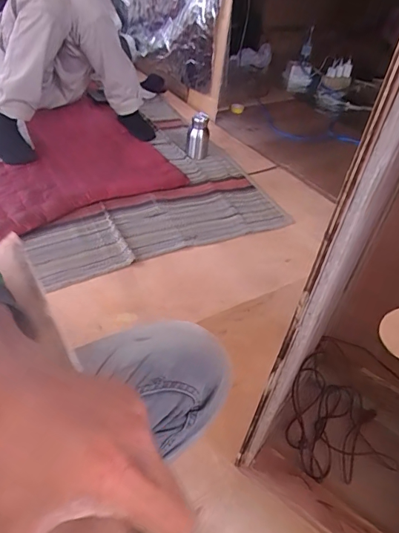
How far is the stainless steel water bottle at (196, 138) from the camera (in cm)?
133.5
